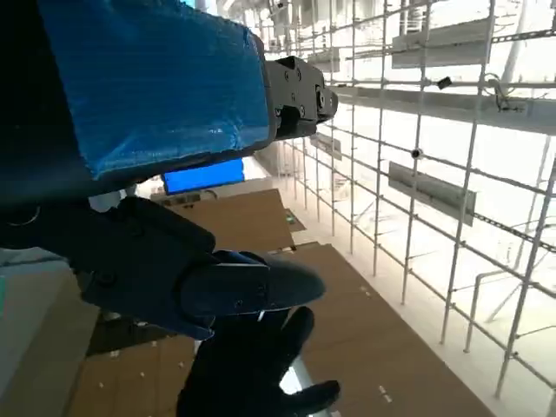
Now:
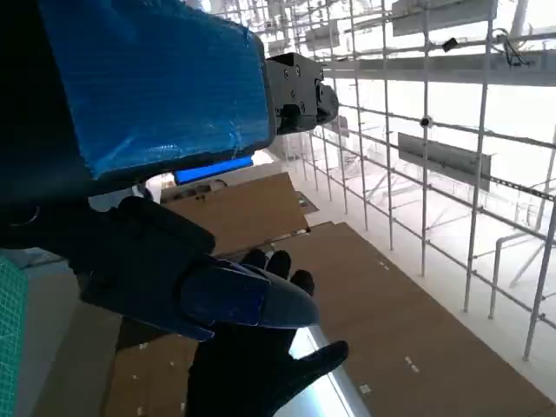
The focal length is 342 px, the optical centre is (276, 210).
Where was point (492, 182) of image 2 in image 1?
[475, 219]
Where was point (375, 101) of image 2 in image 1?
[370, 128]
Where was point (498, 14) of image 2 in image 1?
[491, 60]
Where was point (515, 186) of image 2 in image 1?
[497, 224]
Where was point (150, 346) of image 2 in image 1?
[122, 354]
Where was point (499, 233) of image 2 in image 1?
[479, 268]
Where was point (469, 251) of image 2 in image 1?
[449, 284]
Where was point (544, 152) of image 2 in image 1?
[526, 194]
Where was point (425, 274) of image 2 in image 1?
[405, 303]
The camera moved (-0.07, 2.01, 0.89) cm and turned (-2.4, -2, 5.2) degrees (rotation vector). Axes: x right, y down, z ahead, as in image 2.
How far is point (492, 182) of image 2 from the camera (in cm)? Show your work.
In image 1: (475, 219)
Lens distortion: small
Without the rotation = (475, 219) rotated by (2.4, 2, -5.2) degrees = (491, 186)
Parallax in y = 186 - 182 = 4 px, too small to triangulate
Depth by eye ~ 248.9 cm
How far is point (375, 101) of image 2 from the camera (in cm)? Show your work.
In image 1: (370, 128)
Lens distortion: small
Without the rotation = (370, 128) rotated by (2.4, 2, -5.2) degrees = (375, 103)
Parallax in y = 103 - 101 = 2 px, too small to triangulate
Depth by eye ~ 341.2 cm
